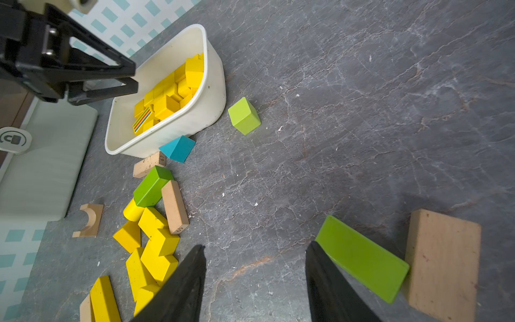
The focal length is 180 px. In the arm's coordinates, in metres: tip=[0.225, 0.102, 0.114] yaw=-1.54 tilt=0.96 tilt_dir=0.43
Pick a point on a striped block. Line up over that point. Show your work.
Striped block: pixel (141, 120)
Where the gripper would land: (305, 248)
Offset right in the picture ~ -0.297 m
Offset up in the picture ~ 0.208 m
Picture right, in the arm's axes = (cos(yaw), sin(yaw)) = (cos(-1.54), sin(-1.54)) = (0.031, -1.000)
Picture up, in the arm's axes = (-sin(yaw), cos(yaw)) = (1.000, 0.031)
Move = offset right * picture right + offset up * picture up = -0.297 * (0.031, -1.000) + 0.208 * (1.000, 0.031) = (0.199, 0.303) m
Target = tip + move = (0.225, 0.102) + (0.199, 0.303) = (0.424, 0.405) m
Length of the move = sqrt(0.199**2 + 0.303**2) = 0.363 m
Lined up before moving (within 0.02 m)? 0.363 >= 0.02, so no
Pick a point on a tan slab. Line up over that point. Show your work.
Tan slab: pixel (442, 264)
Where the gripper would land: (305, 248)
Offset right in the picture ~ 0.094 m
Offset up in the picture ~ -0.005 m
Picture right, in the arm's axes = (cos(yaw), sin(yaw)) = (cos(-1.54), sin(-1.54)) = (0.031, -1.000)
Picture up, in the arm's axes = (-sin(yaw), cos(yaw)) = (1.000, 0.031)
Move = offset right * picture right + offset up * picture up = 0.094 * (0.031, -1.000) + (-0.005) * (1.000, 0.031) = (-0.002, -0.094) m
Target = tip + move = (0.225, 0.102) + (-0.002, -0.094) = (0.223, 0.008) m
Length of the move = sqrt((-0.002)**2 + (-0.094)**2) = 0.094 m
Lined up before moving (within 0.02 m)? 0.094 >= 0.02, so no
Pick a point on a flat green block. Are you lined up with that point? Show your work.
Flat green block: pixel (362, 259)
Where the gripper would land: (305, 248)
Offset right in the picture ~ 0.049 m
Offset up in the picture ~ -0.004 m
Picture right, in the arm's axes = (cos(yaw), sin(yaw)) = (cos(-1.54), sin(-1.54)) = (0.031, -1.000)
Picture up, in the arm's axes = (-sin(yaw), cos(yaw)) = (1.000, 0.031)
Move = offset right * picture right + offset up * picture up = 0.049 * (0.031, -1.000) + (-0.004) * (1.000, 0.031) = (-0.002, -0.049) m
Target = tip + move = (0.225, 0.102) + (-0.002, -0.049) = (0.223, 0.053) m
Length of the move = sqrt((-0.002)**2 + (-0.049)**2) = 0.049 m
Lined up (within 0.02 m)? 0.049 >= 0.02, so no
